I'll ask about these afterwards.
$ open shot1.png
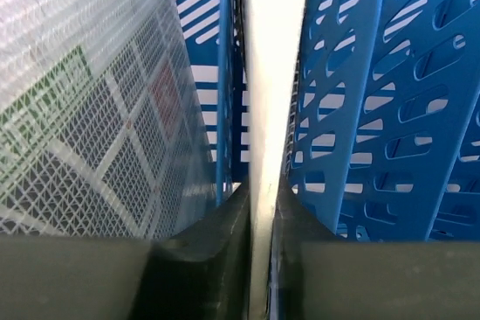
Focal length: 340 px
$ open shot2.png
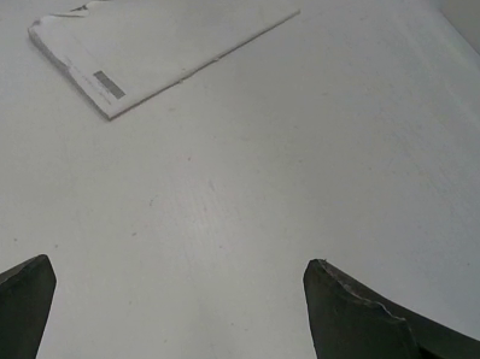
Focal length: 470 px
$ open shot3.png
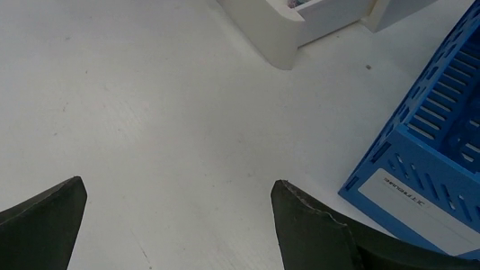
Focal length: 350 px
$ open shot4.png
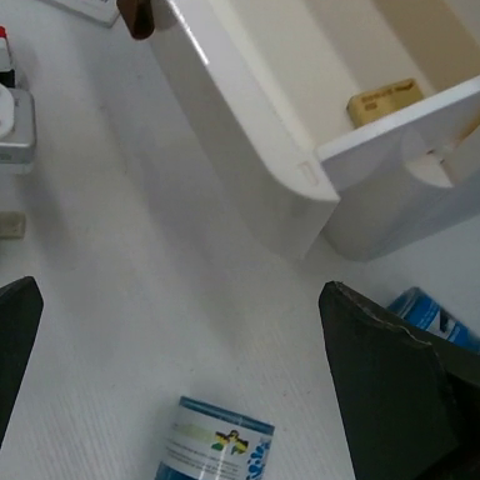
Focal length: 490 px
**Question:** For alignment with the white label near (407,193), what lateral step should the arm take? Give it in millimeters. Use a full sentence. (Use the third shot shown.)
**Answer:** The lateral offset of the white label near (407,193) from the gripper fingertips is 172 mm to the right.

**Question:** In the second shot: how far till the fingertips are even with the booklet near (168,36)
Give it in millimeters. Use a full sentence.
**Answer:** The fingertips would draw level with the booklet near (168,36) after a forward move of 411 mm.

